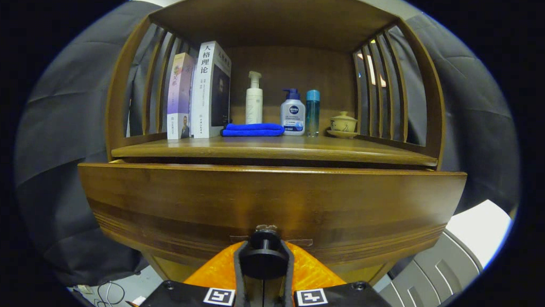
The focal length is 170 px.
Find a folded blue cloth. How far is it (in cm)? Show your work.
Location: (252, 132)
Endpoints: (223, 130), (284, 129)
Size in the image = √((284 - 223)² + (130 - 129)²) = 61 px
True size ≈ 13.5 cm
Depth = focal length · true size / size in the image = 170 · 13.5 / 61 = 37.6 cm
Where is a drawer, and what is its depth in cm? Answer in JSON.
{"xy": [270, 199], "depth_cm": 13.0}
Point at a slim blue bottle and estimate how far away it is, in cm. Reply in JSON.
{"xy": [312, 112], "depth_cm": 40.7}
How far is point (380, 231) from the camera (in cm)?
13.9
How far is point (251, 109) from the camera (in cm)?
40.8
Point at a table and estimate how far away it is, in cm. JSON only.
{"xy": [265, 150], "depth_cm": 18.7}
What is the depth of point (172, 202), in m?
0.138
